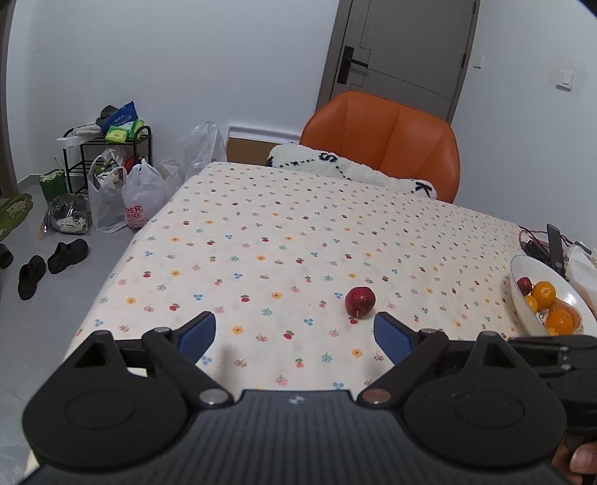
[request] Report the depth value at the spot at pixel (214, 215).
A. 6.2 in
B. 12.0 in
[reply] B.
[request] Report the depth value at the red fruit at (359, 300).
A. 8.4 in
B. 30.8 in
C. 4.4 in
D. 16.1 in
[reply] A.
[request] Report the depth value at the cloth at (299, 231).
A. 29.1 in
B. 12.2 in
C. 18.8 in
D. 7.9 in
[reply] B.
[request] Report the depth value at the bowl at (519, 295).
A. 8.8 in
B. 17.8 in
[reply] A.
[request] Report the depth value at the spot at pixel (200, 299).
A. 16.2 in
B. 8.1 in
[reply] B.
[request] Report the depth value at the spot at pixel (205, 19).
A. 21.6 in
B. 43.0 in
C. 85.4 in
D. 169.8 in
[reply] B.
